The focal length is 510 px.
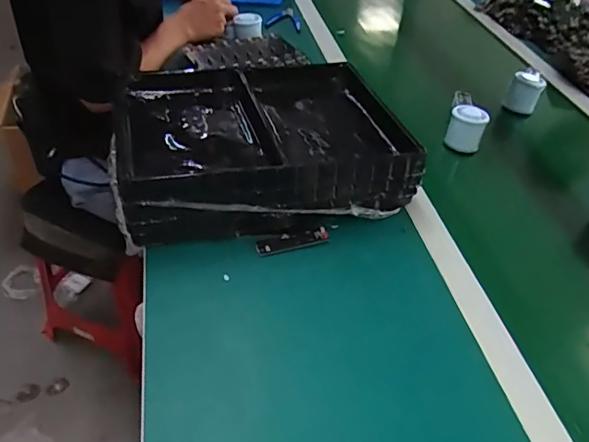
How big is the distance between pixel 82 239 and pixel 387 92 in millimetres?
1381

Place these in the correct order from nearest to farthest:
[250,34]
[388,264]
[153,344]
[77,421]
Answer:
[153,344] → [388,264] → [250,34] → [77,421]

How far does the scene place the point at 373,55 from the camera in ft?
6.06

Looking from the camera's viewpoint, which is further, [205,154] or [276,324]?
[205,154]

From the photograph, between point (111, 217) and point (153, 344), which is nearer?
point (153, 344)

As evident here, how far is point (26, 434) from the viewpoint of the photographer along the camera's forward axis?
1132mm

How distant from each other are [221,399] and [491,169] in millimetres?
559

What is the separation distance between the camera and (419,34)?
5.711 feet

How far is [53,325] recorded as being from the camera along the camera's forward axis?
50.28 inches

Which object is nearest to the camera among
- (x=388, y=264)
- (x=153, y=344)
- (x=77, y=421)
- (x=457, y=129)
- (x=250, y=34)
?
(x=153, y=344)

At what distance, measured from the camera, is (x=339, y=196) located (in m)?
0.64

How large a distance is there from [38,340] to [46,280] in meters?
0.18

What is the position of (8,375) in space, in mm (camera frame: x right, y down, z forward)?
(-723, 390, 1293)

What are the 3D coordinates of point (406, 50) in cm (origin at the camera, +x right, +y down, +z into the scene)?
(39.7, -60.1, 180.2)

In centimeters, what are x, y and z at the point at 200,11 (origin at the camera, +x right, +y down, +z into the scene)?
(-16.9, -37.8, 92.2)

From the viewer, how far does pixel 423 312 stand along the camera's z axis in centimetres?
63.9

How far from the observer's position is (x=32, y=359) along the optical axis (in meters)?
1.30

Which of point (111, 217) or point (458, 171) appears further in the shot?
point (111, 217)

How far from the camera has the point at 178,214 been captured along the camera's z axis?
58.9 cm

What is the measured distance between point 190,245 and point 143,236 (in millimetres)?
55

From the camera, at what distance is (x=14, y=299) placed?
140.3 centimetres

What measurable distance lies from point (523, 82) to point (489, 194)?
220 millimetres

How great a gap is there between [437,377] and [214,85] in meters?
0.51
